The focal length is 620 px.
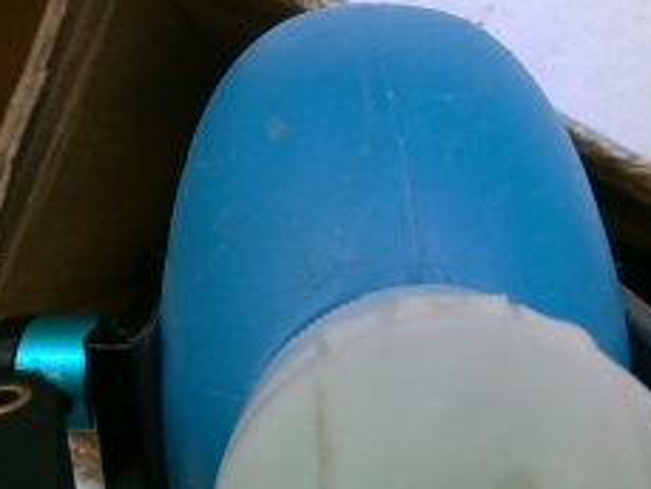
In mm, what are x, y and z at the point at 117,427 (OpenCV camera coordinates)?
(-28, 25, 82)

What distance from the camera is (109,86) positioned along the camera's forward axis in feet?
0.458

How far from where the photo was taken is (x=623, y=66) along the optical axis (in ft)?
0.848

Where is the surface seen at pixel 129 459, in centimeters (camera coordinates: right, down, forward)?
(-2.7, 3.0, 8.3)

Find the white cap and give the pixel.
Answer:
(459, 464)

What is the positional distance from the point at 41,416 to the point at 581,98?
0.250m

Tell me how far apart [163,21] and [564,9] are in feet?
0.588

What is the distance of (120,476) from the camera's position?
84mm

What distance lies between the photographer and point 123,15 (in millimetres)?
134

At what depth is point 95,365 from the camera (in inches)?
3.15

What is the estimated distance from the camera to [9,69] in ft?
0.851

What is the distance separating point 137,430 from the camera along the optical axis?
0.271 ft

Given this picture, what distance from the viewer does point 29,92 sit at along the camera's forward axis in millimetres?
114

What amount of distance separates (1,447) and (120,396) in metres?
0.019
